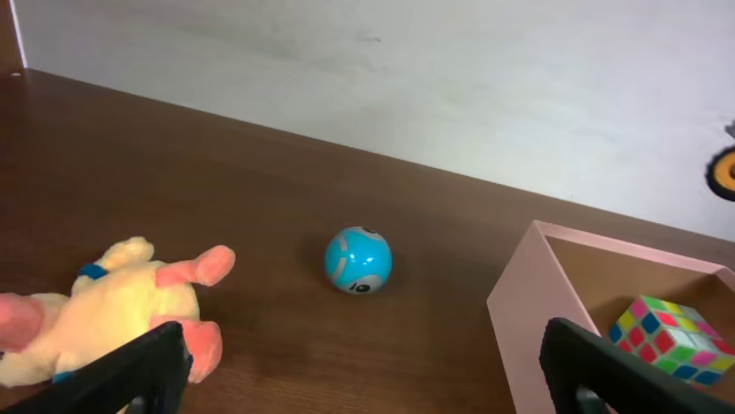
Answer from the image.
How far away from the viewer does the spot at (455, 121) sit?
approximately 23 inches
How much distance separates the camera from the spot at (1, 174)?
approximately 14 inches
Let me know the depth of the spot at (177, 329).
approximately 4 inches
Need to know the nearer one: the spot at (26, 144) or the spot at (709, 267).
the spot at (709, 267)
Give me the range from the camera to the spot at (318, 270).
approximately 14 inches
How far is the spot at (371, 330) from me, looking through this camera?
approximately 12 inches
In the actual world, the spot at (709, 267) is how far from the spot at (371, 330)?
approximately 12 inches
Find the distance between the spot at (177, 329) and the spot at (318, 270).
approximately 10 inches
